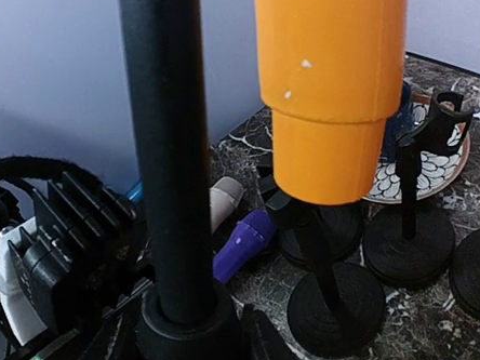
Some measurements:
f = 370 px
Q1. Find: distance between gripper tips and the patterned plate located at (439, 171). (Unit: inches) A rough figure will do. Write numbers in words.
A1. seventeen inches

